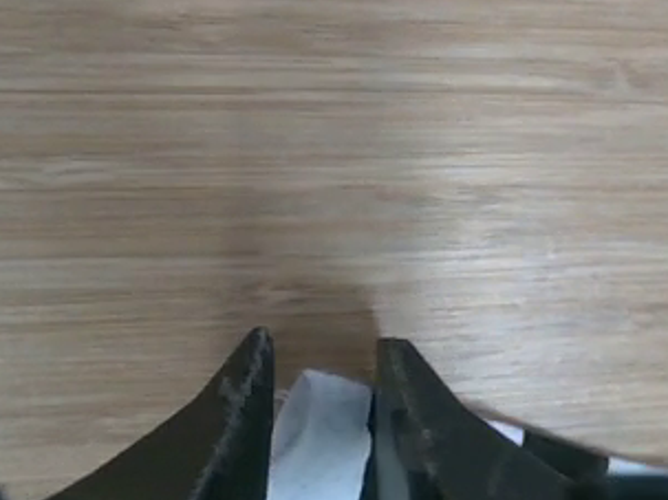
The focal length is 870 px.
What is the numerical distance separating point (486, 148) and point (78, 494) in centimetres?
9.7

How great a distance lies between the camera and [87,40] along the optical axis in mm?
137

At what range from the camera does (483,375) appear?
0.532 feet

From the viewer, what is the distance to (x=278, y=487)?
6.19 inches

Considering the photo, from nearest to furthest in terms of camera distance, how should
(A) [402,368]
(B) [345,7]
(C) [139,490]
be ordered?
(C) [139,490]
(A) [402,368]
(B) [345,7]

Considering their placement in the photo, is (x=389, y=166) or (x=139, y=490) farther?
(x=389, y=166)

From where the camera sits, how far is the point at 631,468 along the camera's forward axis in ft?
0.56

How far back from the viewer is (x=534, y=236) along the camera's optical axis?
158mm

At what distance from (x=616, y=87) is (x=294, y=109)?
58 mm

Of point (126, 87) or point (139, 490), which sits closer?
point (139, 490)

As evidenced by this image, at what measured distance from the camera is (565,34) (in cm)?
15.0

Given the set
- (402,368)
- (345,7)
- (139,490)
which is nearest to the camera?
(139,490)

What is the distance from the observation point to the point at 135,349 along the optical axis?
150mm

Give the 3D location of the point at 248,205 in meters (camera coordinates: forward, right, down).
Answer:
(0.148, -0.015, -0.008)

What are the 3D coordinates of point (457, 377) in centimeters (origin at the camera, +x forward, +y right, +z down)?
(16.1, 2.3, 2.4)

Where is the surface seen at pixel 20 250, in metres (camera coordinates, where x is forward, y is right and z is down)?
(0.143, -0.051, 0.000)

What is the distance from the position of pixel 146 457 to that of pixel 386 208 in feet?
0.24

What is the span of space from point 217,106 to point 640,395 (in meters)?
0.10

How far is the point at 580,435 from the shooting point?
169 millimetres

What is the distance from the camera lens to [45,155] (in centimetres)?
14.0

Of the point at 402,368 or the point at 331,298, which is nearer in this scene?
the point at 402,368

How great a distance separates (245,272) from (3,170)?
1.68 inches
